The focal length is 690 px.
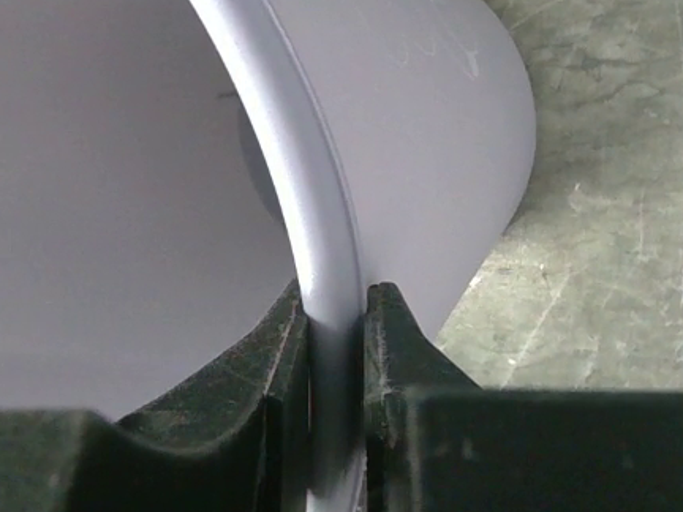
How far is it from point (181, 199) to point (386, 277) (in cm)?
17.2

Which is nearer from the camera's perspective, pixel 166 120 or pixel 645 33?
pixel 166 120

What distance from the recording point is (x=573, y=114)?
355mm

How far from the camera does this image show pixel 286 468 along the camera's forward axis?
0.10m

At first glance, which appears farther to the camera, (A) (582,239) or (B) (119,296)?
(A) (582,239)

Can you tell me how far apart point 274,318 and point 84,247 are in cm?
19.0

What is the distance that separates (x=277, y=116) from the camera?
114 mm

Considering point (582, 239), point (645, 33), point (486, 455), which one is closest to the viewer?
point (486, 455)

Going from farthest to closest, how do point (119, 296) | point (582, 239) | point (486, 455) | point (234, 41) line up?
point (582, 239)
point (119, 296)
point (234, 41)
point (486, 455)

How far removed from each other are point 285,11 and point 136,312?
0.19m

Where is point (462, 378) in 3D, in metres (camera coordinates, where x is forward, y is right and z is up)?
(0.091, 0.016, -0.016)

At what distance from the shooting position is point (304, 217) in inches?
4.63

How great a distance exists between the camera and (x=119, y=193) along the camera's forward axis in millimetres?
288

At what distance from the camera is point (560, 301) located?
388mm

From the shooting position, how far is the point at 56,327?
279 mm

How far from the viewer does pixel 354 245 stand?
0.12 m

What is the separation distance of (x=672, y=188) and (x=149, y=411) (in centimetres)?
32.9

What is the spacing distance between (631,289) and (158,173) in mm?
252

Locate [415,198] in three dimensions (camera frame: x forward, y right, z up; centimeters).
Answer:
(16.6, 1.8, 1.4)

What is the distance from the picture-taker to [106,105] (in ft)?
0.91

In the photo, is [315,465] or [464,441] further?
[315,465]

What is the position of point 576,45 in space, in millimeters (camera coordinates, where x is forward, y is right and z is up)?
(344, 122, 110)

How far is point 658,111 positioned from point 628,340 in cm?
12.6
